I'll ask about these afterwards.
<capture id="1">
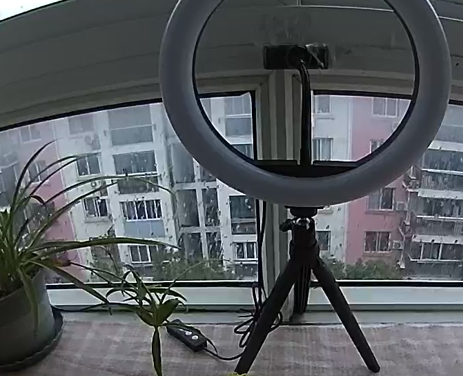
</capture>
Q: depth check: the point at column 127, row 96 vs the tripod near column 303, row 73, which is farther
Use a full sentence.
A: In terms of distance to the camera, between the point at column 127, row 96 and the tripod near column 303, row 73 the larger belongs to the point at column 127, row 96.
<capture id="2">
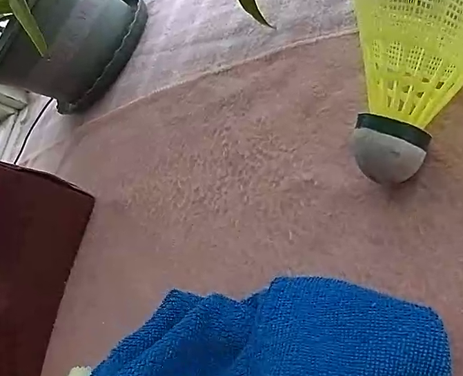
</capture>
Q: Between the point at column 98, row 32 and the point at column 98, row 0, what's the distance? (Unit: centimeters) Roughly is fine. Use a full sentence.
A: distance from the point at column 98, row 32 to the point at column 98, row 0 is roughly 4cm
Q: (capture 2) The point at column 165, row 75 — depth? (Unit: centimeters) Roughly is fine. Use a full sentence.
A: The point at column 165, row 75 is at a depth of 32cm.
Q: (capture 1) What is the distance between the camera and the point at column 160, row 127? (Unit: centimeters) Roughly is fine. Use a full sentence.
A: The point at column 160, row 127 is at a depth of 58cm.
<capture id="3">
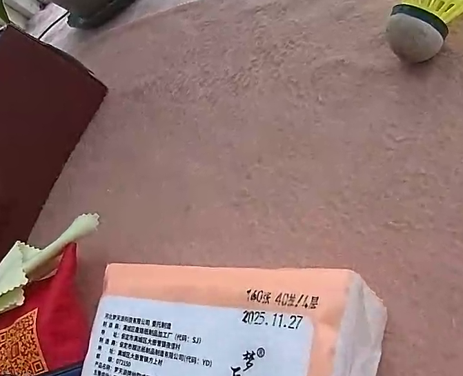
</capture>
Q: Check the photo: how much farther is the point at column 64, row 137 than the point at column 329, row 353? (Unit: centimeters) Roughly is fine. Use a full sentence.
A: The extra depth of the point at column 64, row 137 over the point at column 329, row 353 is 22cm.
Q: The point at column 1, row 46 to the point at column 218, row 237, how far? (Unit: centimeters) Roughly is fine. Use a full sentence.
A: The point at column 1, row 46 and the point at column 218, row 237 sit about 21cm from each other.
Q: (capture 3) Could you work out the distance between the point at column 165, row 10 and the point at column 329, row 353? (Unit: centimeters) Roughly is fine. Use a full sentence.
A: In the real scene, the point at column 165, row 10 and the point at column 329, row 353 are separated by 33cm, point to point.
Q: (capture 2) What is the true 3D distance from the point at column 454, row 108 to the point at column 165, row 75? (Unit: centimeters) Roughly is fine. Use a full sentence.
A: A straight line from the point at column 454, row 108 to the point at column 165, row 75 would be 23cm long.
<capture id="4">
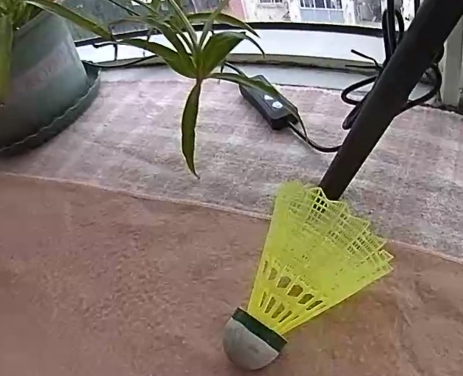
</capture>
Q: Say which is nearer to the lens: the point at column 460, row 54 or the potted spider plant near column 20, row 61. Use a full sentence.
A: Of the point at column 460, row 54 and the potted spider plant near column 20, row 61, the camera is closer to the point at column 460, row 54.
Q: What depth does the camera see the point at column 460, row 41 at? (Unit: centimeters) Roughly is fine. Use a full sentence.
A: The distance between the lens and the point at column 460, row 41 is 26cm.
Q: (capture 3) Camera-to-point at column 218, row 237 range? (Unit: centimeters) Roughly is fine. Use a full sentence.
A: In camera coordinates, the point at column 218, row 237 has a depth of 20cm.
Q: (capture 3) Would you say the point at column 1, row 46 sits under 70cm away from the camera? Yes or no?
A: Yes
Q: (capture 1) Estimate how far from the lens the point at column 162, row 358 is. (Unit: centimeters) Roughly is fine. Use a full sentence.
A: In camera coordinates, the point at column 162, row 358 has a depth of 52cm.
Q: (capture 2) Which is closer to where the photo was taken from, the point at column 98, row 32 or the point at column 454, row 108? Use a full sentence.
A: In the comparison between the point at column 98, row 32 and the point at column 454, row 108, the closer to the camera is the point at column 454, row 108.
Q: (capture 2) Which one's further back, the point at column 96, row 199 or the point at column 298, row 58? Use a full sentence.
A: From the camera's viewpoint, the farther of the point at column 96, row 199 and the point at column 298, row 58 is the point at column 96, row 199.
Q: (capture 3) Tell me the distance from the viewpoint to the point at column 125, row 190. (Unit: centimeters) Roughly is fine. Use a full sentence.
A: The point at column 125, row 190 is at a depth of 26cm.
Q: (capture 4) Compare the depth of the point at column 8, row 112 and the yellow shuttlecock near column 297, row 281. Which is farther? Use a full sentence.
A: Measured from the camera, the farther of the point at column 8, row 112 and the yellow shuttlecock near column 297, row 281 is the point at column 8, row 112.
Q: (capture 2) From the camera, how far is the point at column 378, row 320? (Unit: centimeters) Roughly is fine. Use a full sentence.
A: The distance from the camera to the point at column 378, row 320 is 11cm.
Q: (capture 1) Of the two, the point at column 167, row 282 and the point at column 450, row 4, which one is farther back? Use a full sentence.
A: As for the point at column 167, row 282 and the point at column 450, row 4, the farther away is the point at column 167, row 282.
